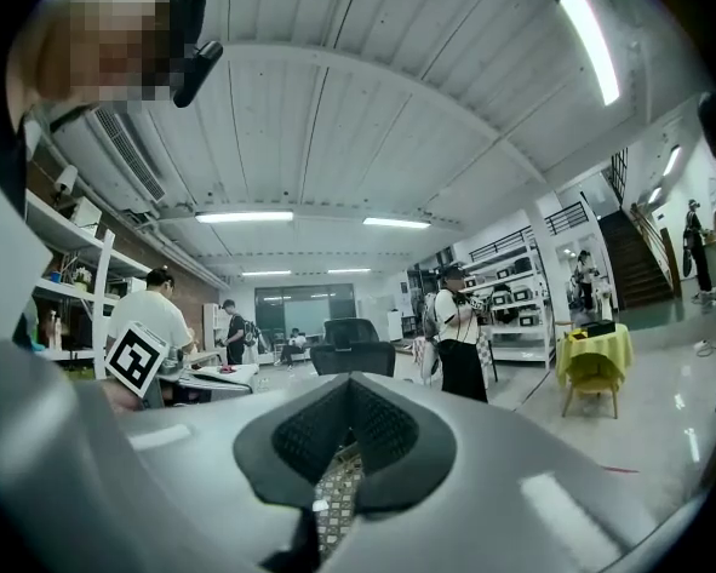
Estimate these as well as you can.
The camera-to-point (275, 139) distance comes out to one hundred thirty-nine centimetres.
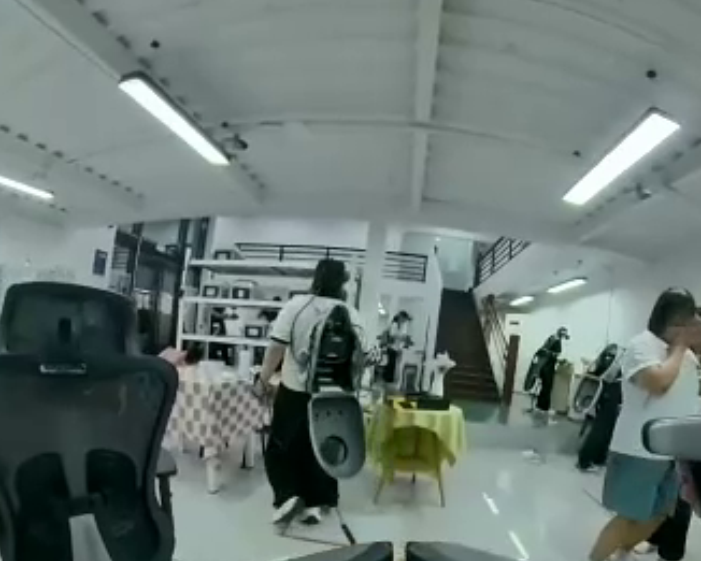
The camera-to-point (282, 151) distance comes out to three hundred thirty-nine centimetres.
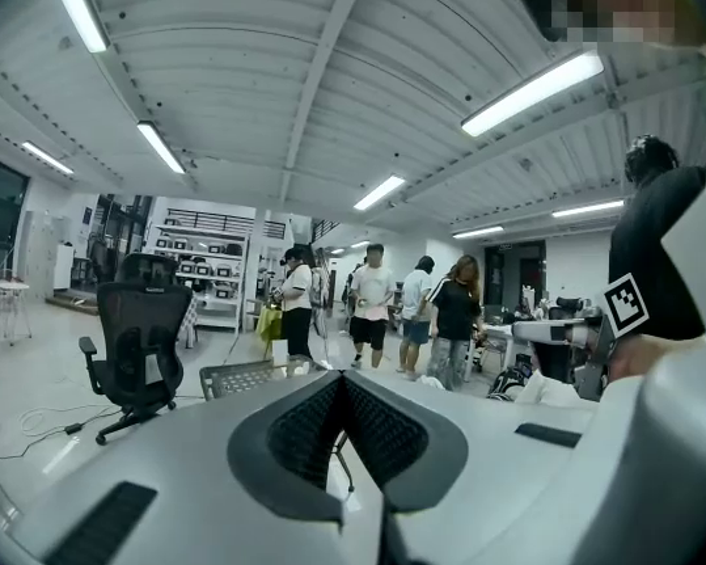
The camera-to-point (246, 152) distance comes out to two hundred thirty-two centimetres.
